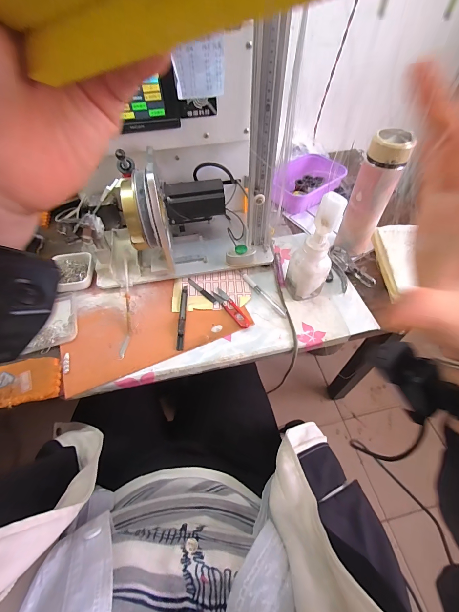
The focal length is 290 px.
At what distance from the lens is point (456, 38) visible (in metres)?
0.71

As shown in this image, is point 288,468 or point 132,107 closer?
point 288,468

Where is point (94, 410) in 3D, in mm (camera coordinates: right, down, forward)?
(-272, 210, 577)

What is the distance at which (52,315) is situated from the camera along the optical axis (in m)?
0.52

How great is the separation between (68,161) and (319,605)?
0.29m

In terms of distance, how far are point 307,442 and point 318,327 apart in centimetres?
19.0

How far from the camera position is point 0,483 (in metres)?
0.25

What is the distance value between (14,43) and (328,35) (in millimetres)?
808

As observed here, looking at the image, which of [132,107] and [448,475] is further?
[132,107]

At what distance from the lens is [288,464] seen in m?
0.36

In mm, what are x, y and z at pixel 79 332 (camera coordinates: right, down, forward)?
(-263, 46, 501)

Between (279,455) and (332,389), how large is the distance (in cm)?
77.7

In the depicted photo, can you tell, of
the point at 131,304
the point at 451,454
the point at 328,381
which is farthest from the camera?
the point at 328,381

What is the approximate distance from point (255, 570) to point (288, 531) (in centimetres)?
5.6

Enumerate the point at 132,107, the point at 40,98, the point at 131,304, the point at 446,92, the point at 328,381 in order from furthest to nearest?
the point at 328,381
the point at 446,92
the point at 131,304
the point at 132,107
the point at 40,98

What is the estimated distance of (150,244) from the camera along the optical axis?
454 millimetres

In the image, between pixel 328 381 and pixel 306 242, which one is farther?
pixel 328 381

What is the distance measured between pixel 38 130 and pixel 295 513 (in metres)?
0.37

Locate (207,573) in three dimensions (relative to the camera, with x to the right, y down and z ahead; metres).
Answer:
(-0.017, 0.201, 0.215)

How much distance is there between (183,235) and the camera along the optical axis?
62.8 cm

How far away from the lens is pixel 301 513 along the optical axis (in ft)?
0.98

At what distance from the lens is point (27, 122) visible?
0.11 metres

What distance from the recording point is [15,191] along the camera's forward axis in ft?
0.39
